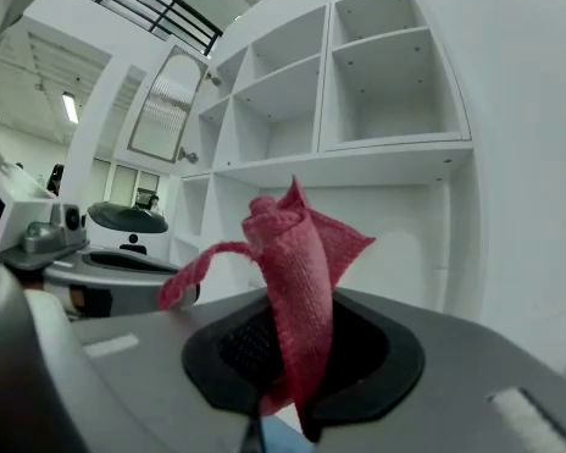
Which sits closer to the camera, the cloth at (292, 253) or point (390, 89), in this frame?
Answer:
cloth at (292, 253)
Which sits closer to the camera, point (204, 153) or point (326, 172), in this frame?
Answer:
point (326, 172)
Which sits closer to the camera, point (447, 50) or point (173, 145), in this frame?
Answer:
point (447, 50)
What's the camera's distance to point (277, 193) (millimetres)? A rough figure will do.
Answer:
712
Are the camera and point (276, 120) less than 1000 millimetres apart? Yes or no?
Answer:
Yes
